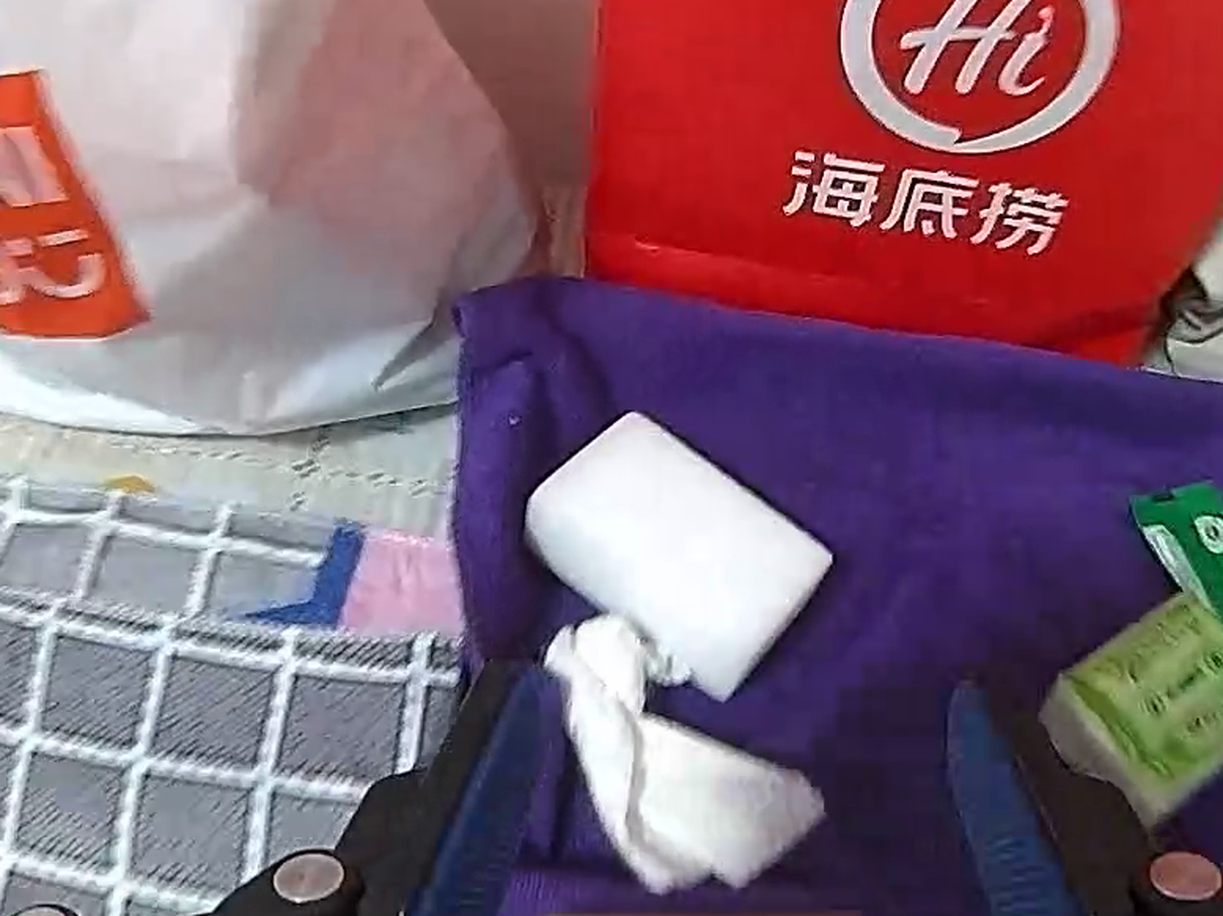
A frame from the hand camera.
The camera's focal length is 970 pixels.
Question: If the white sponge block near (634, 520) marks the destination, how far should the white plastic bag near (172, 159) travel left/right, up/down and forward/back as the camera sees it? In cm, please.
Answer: Right: 10.2 cm, down: 8.9 cm, forward: 8.9 cm

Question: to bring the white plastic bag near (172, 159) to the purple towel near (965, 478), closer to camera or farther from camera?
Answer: Farther

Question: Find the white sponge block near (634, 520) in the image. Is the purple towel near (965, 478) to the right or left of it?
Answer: Right

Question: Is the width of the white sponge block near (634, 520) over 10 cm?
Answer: No

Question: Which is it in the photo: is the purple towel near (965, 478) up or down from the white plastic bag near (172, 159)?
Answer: Down

